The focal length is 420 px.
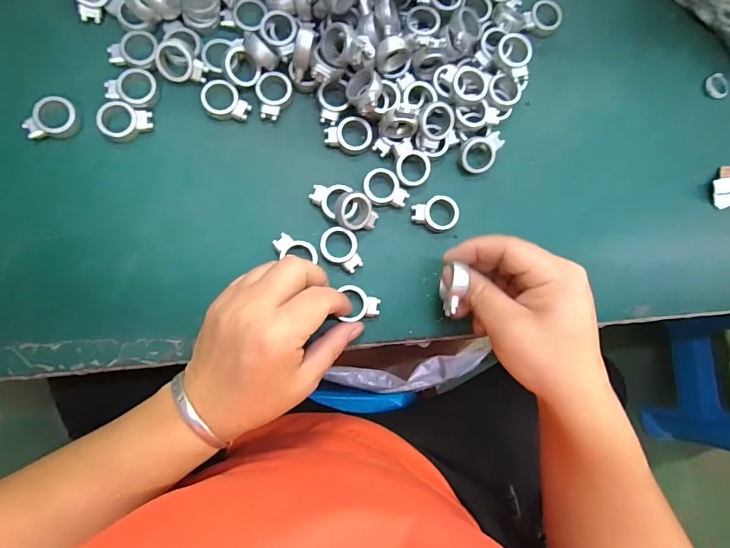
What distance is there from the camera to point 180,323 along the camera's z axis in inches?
11.24

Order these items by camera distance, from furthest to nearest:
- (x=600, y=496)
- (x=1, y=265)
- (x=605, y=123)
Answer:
1. (x=605, y=123)
2. (x=1, y=265)
3. (x=600, y=496)

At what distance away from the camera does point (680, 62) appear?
362 mm

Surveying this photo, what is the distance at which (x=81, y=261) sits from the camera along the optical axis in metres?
0.283

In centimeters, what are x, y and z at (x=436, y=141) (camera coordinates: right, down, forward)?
(5.2, -9.8, 30.7)

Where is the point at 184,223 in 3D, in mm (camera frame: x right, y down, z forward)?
(-127, -36, 295)

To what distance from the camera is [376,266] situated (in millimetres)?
308

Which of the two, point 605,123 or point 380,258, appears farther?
point 605,123

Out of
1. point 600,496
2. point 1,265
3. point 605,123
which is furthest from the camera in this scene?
point 605,123

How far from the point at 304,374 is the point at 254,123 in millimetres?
184

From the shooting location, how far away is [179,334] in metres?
0.285

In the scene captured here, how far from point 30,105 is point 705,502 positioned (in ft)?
6.090

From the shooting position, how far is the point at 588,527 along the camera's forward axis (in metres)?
0.270

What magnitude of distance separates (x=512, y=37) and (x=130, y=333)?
1.139 feet

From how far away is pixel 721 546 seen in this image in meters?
1.284

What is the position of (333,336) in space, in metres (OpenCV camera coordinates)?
(-0.021, 0.041, 0.277)

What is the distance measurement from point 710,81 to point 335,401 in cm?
51.5

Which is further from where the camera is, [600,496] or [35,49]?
[35,49]

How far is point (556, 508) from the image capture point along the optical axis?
29.1cm

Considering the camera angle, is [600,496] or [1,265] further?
[1,265]

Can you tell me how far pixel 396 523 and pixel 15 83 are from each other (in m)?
0.374

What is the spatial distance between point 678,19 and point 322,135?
332 mm

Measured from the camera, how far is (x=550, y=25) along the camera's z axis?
1.112 ft
